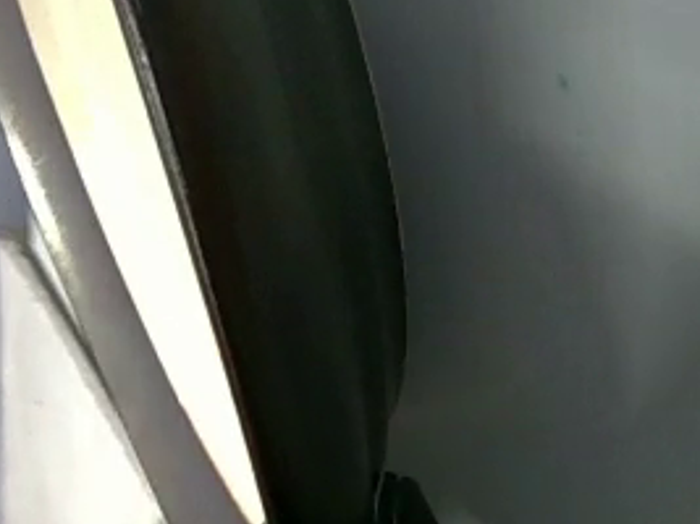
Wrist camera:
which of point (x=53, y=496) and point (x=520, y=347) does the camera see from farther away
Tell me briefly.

Probably point (x=53, y=496).

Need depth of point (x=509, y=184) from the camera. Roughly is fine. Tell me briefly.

6 in from the camera.

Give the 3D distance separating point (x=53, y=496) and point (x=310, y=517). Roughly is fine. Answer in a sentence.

My estimate is 13 in.

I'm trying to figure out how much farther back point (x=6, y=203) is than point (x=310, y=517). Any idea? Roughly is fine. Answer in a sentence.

I'd say 13 in.

